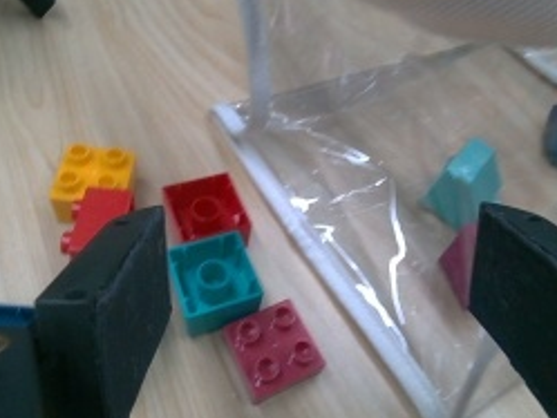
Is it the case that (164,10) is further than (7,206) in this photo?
Yes

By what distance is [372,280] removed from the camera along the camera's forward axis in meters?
0.228

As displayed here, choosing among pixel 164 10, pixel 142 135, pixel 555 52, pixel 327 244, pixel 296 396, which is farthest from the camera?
pixel 555 52

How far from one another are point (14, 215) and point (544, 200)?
0.278m

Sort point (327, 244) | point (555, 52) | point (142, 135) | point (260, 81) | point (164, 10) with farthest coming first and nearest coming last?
point (555, 52)
point (164, 10)
point (142, 135)
point (327, 244)
point (260, 81)

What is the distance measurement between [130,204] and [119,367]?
0.443 ft

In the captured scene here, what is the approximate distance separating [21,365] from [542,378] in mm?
77

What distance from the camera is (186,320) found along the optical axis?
0.607 feet

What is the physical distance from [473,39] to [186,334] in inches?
5.95

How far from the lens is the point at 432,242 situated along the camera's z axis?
0.808ft

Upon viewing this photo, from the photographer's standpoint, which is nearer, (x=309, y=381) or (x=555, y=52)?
(x=309, y=381)

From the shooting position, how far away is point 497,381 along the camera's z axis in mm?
207

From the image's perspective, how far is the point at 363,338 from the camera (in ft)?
0.694

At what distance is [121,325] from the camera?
74mm

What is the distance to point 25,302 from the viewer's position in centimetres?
20.0

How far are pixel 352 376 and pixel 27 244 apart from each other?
15.2cm

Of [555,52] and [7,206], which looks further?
[555,52]

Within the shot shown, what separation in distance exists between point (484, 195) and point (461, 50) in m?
0.156

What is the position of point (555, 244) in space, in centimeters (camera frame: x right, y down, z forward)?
(4.6, 0.6, 8.1)

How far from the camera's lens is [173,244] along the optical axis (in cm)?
22.6

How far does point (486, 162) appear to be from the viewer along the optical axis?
237 millimetres

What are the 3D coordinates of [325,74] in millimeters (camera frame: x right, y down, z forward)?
(30, -87, 314)

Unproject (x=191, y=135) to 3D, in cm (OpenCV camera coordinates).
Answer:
(-4.8, -4.1, 26.7)
